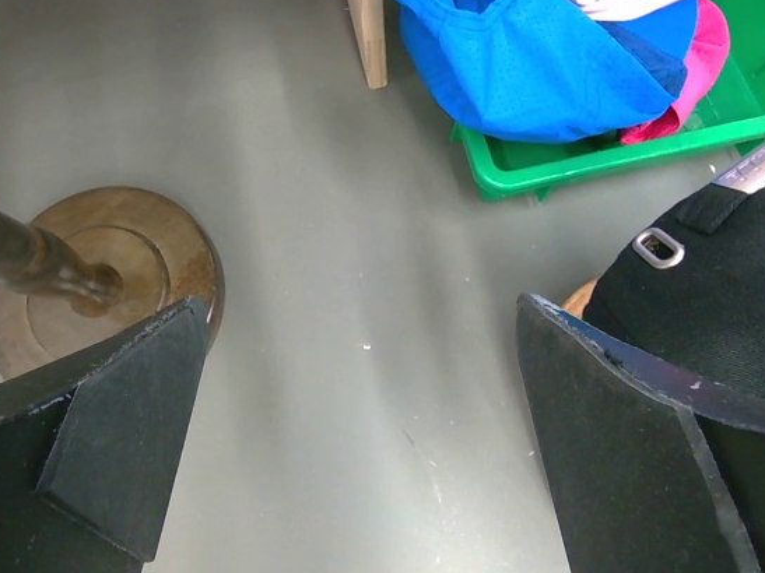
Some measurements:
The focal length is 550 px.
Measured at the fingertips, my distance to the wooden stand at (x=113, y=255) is 10.3 inches.
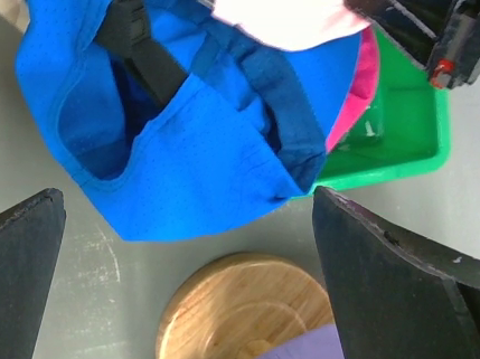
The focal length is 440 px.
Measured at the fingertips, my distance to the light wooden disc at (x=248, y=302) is 9.0 inches.
